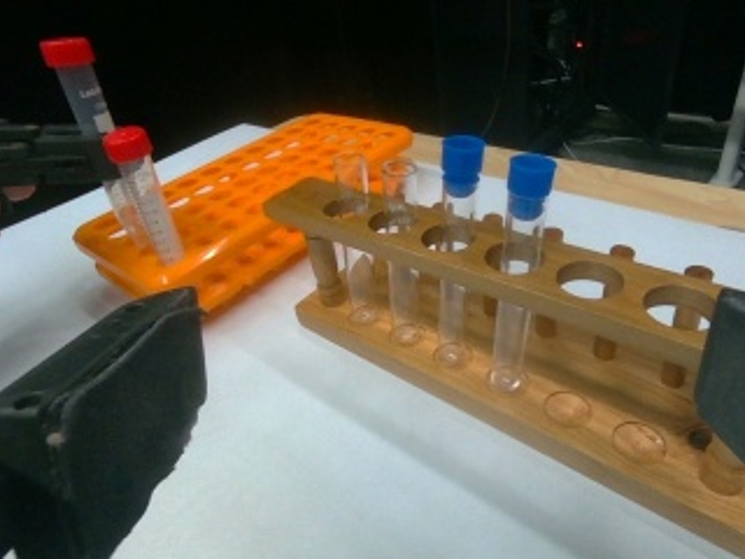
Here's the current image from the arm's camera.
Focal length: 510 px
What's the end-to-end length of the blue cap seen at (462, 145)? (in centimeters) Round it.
2 centimeters
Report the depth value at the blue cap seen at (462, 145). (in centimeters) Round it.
19 centimeters
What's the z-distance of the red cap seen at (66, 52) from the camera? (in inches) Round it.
10 inches
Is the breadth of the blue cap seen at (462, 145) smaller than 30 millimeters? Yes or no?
yes
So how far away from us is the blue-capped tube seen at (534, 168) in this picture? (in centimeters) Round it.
17 centimeters
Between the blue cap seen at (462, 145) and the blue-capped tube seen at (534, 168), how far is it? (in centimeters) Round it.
3 centimeters
